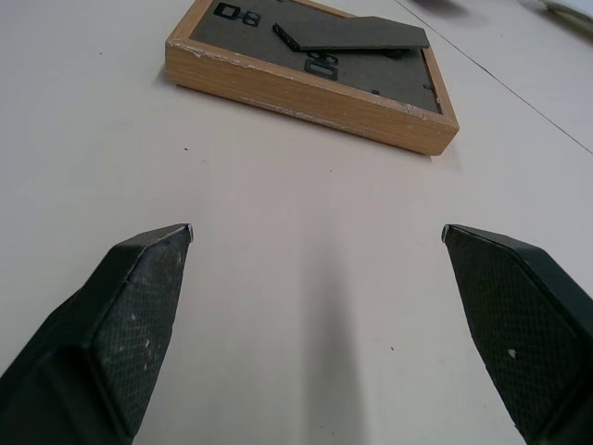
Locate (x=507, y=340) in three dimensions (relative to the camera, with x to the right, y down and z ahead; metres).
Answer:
(0.043, 0.024, 0.072)

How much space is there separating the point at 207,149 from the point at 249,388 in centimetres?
10.6

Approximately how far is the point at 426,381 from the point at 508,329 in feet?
0.216

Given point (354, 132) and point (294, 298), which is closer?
point (294, 298)

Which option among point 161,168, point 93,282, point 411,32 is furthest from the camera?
point 411,32

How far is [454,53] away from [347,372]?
0.307 m

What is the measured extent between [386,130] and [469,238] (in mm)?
128

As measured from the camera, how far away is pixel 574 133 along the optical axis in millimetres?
279

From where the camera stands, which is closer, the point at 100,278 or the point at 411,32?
the point at 100,278

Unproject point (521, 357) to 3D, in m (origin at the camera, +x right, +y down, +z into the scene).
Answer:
(0.043, 0.026, 0.068)

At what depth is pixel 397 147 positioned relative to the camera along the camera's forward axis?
216 millimetres

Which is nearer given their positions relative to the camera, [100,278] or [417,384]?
[100,278]

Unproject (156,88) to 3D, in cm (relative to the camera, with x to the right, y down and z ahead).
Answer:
(-7.0, -6.9, 18.7)

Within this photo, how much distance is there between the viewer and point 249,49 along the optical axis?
0.195m

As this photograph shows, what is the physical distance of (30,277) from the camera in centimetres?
11.2

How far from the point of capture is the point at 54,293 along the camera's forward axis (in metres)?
0.111

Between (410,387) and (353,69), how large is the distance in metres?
0.173

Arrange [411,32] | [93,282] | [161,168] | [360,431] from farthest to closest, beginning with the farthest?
[411,32] → [161,168] → [360,431] → [93,282]

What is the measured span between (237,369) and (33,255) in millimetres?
75

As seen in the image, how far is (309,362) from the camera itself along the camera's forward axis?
12.2 cm

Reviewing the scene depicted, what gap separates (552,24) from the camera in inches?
17.87

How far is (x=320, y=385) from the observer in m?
0.119

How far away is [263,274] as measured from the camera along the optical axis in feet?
0.450
